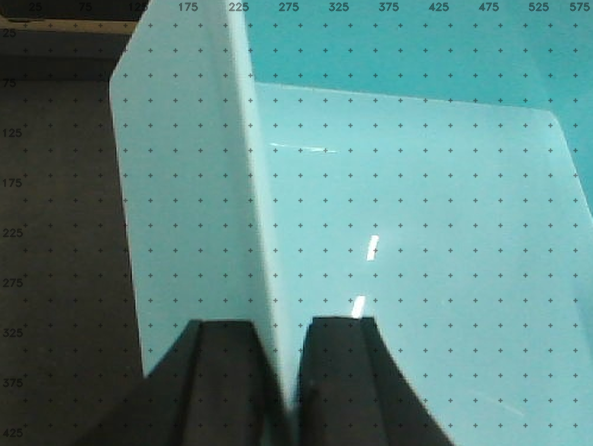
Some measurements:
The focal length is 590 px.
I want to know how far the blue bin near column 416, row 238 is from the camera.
I'd say 252 millimetres.
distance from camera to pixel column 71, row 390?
The depth is 526 millimetres.
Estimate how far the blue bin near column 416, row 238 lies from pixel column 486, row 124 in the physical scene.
About 87 millimetres apart.
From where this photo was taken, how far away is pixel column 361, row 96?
It's 257 millimetres away.
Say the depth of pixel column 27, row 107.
Looks like 727 millimetres.
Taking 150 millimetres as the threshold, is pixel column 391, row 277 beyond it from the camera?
Yes.
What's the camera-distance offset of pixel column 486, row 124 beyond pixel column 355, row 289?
76 millimetres farther.
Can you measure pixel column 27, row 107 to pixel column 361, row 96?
Close to 604 millimetres.
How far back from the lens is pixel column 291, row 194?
About 216 millimetres.
